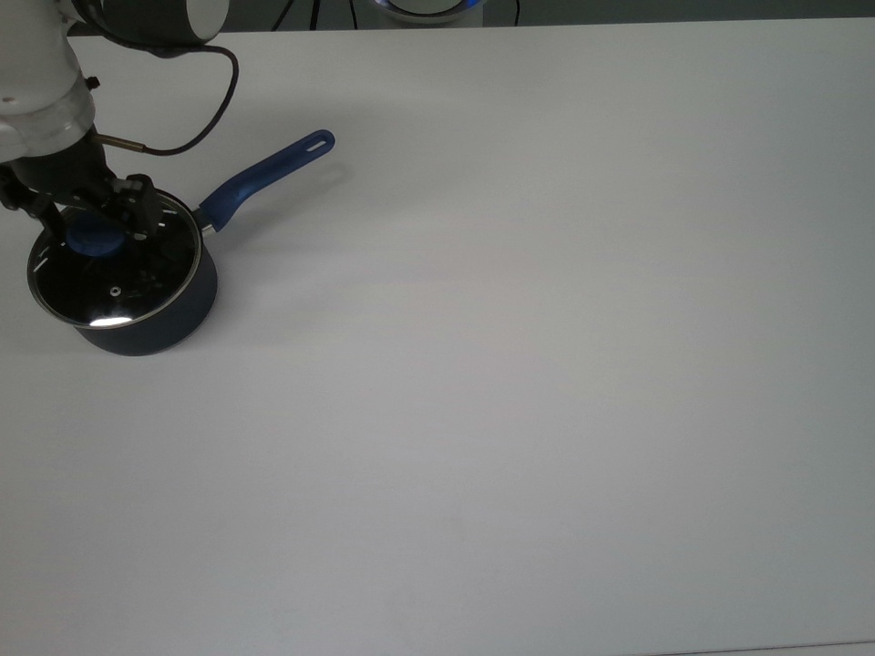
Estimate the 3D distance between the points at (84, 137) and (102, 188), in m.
0.05
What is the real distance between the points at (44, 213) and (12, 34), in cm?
26.4
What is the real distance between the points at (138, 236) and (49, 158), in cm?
13.9
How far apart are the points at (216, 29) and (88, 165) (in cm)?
17.1
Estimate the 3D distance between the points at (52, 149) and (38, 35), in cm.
10.3
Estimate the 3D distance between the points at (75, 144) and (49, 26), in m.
0.12
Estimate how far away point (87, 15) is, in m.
0.60
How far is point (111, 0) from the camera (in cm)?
57.4
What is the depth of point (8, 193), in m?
0.74
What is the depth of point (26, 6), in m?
0.54
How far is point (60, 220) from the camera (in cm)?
80.2
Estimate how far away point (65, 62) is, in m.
0.60
